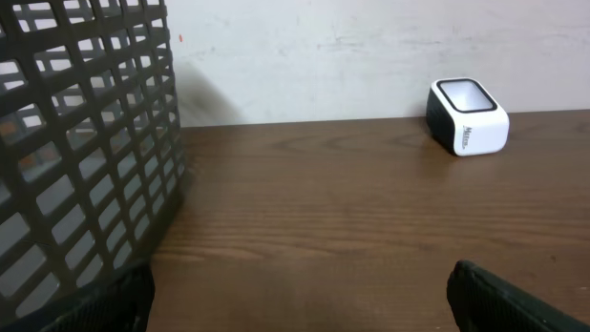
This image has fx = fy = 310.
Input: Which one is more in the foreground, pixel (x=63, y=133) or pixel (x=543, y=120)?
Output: pixel (x=63, y=133)
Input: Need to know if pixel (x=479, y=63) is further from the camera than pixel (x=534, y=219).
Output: yes
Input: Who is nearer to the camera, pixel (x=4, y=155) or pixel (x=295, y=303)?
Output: pixel (x=4, y=155)
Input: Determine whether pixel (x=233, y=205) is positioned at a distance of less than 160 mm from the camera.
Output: no
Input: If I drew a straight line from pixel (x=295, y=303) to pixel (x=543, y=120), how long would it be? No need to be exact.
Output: 623 mm
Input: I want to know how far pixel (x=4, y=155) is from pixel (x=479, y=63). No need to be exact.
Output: 686 mm
